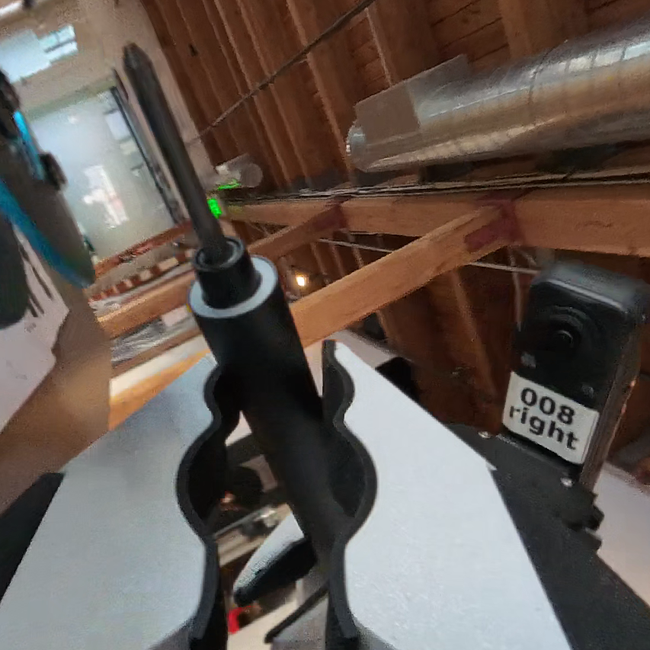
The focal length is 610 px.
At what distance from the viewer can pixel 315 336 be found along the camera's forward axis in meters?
2.834

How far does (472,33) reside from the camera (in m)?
3.690

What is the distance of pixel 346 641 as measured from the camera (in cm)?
6.7

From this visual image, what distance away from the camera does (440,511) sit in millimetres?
85

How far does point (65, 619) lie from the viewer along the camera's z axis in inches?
2.61

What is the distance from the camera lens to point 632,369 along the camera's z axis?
0.245m
